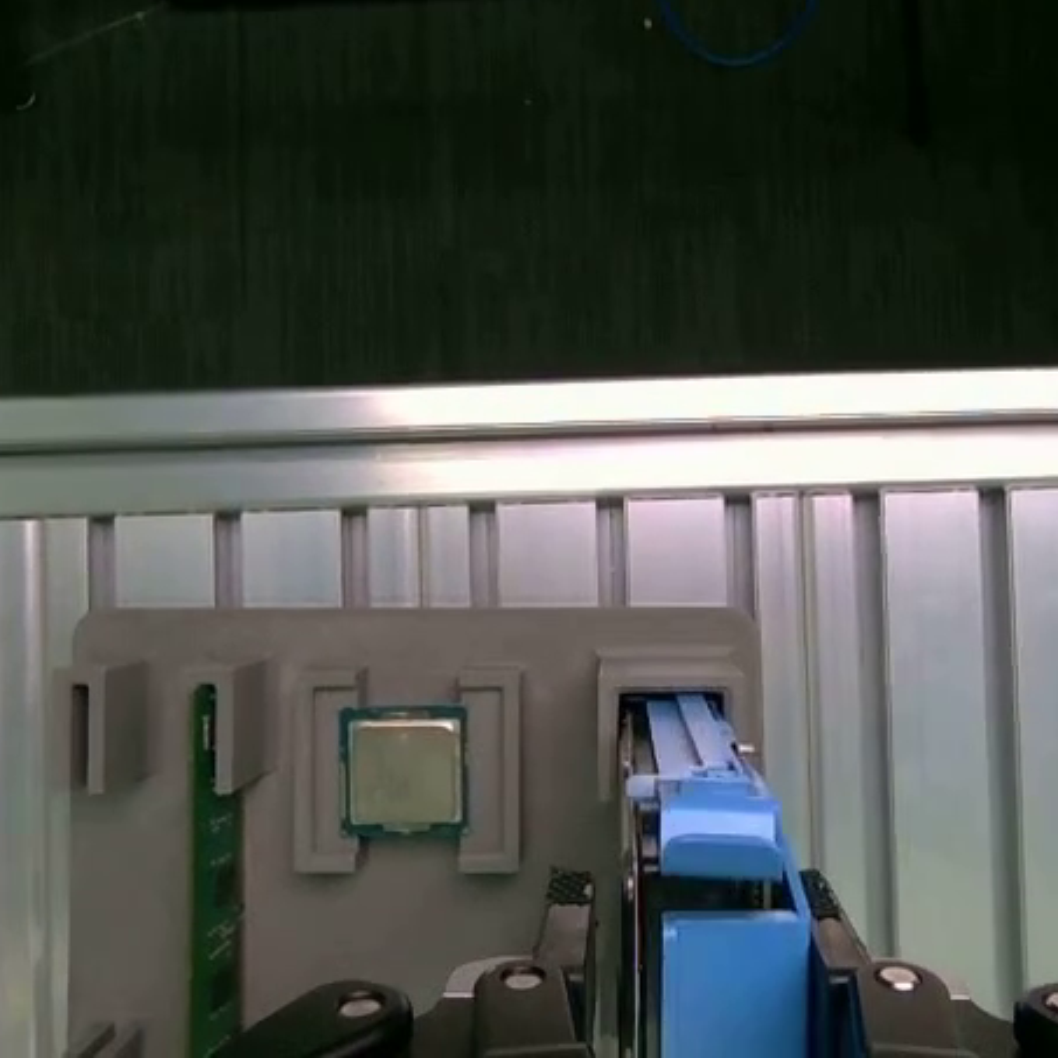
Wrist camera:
the square silver chip width estimate: 1.4 inches.
measured depth of the blue carrier: 5.3 inches.
real distance the blue carrier near (711,869) to the green memory stick near (213,869): 7.4 inches.
the square silver chip observed depth: 10.4 inches.
the green memory stick depth value: 10.2 inches.
